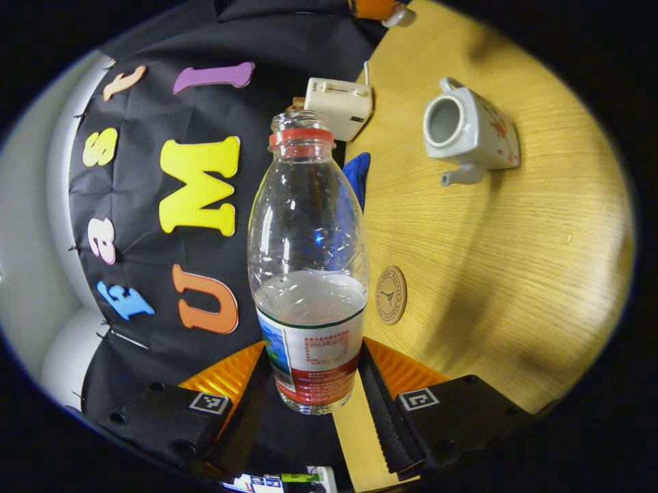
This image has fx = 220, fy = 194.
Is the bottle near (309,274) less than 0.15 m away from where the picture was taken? yes
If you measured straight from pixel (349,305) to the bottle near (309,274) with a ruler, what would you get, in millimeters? My estimate is 25 mm.
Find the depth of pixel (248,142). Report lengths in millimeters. I'd estimate 553 mm.
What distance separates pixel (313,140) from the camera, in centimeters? Estimated at 9 cm.
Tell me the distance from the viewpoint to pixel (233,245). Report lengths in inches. Roughly 25 in from the viewpoint.
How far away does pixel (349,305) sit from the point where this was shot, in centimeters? Its depth is about 9 cm.
